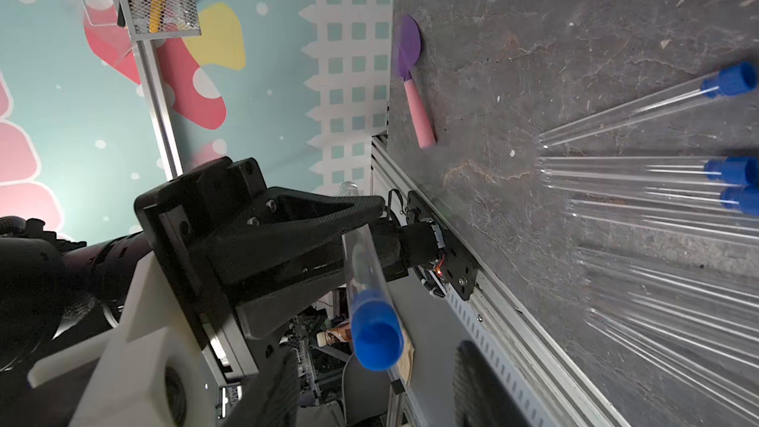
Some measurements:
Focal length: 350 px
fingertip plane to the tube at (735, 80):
13.3 cm
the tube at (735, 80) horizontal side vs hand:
Right
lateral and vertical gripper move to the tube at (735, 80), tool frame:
20.0 cm right, then 4.7 cm up
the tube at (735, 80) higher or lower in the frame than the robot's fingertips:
Higher
